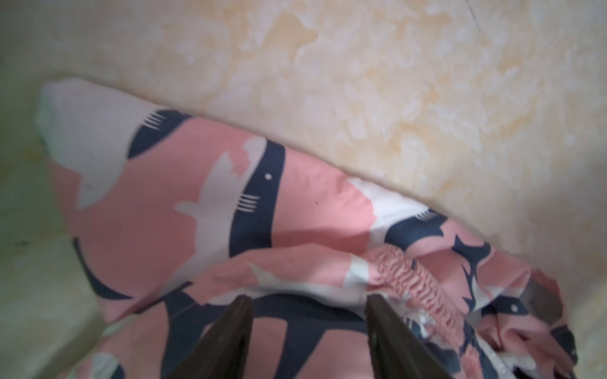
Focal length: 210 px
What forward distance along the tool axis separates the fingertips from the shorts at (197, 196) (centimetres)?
4.4 centimetres
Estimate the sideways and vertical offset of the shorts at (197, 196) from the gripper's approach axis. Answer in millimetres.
left 62 millimetres, up 28 millimetres
